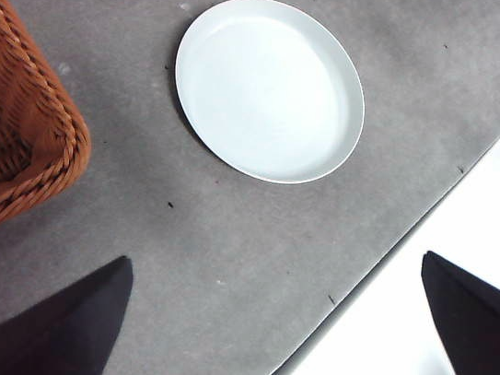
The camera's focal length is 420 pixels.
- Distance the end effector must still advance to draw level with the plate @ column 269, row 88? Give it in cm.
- 29.5 centimeters more.
